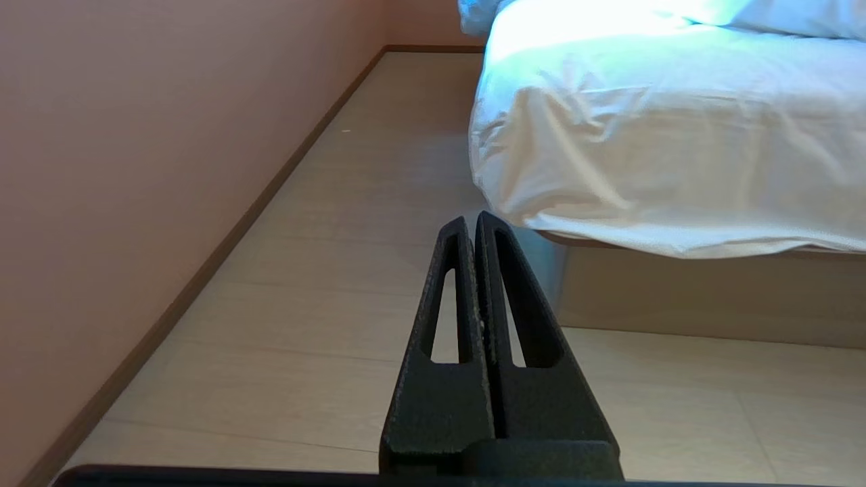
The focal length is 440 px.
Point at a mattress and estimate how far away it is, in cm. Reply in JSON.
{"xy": [668, 130], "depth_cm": 65.0}
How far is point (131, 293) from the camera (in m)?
0.905
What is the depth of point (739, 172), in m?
0.662
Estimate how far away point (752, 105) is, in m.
0.614
